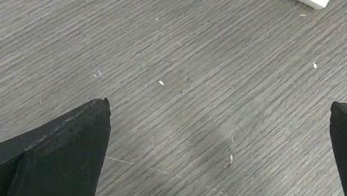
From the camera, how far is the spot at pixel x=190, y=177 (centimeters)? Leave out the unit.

20.1

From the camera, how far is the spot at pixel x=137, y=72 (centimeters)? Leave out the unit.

20.5

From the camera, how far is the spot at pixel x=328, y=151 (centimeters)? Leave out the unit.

21.4

